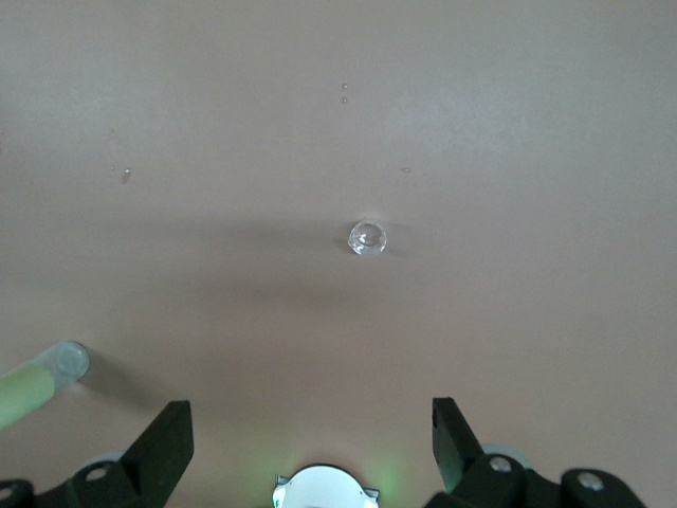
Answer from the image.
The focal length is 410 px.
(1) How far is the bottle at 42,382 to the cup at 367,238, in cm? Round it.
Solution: 56
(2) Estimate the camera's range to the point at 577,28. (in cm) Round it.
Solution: 54
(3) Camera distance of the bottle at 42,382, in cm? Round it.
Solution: 63
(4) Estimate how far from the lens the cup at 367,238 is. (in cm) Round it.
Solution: 63
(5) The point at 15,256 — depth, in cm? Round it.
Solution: 70
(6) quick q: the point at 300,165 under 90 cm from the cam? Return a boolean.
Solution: True
